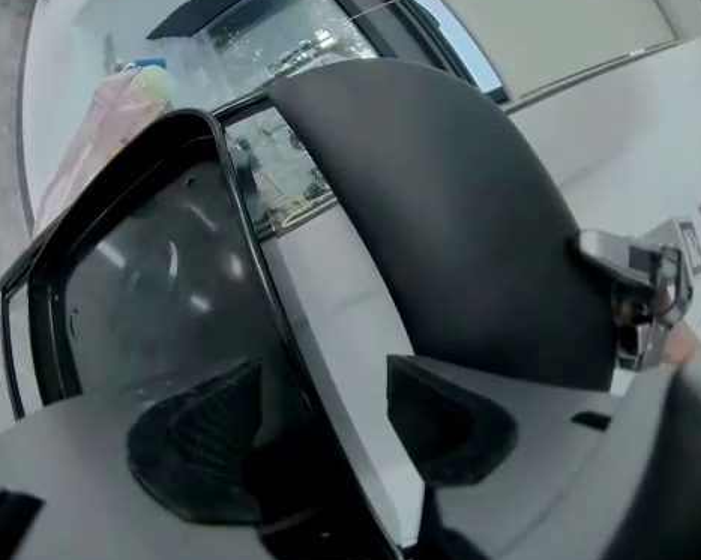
Looking at this photo, would you say the spot at (469,245) is nearer to the camera than the spot at (336,50)?

yes

What's the camera's distance to the spot at (362,74)? I need it in cm.

roughly 15.6 centimeters

Please compute the straight-line distance between the spot at (282,116) and the spot at (336,50). I need it in cm.

roughly 50.4 centimeters

Can you tell how far the spot at (403,132) is from the camera? I need it in cm.

roughly 15.8 centimeters

How far is the spot at (457,161) from me, looking through this camera? I need it in cm.

roughly 15.7 centimeters

